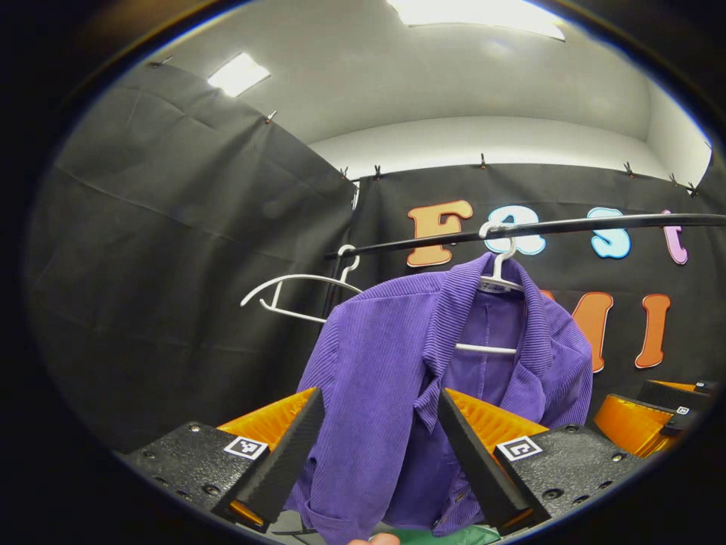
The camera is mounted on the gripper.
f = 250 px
distance from camera to the surface at column 273, row 236?
approximately 0.82 metres
distance from camera to the surface at column 333, row 126?
approximately 2.26 metres
distance from camera to the surface at column 184, row 291?
approximately 0.54 metres
distance from camera to the surface at column 345, row 154?
approximately 2.39 metres
distance from camera to the surface at column 538, row 302?
approximately 0.22 metres
distance from camera to the surface at column 199, row 364?
approximately 0.52 metres
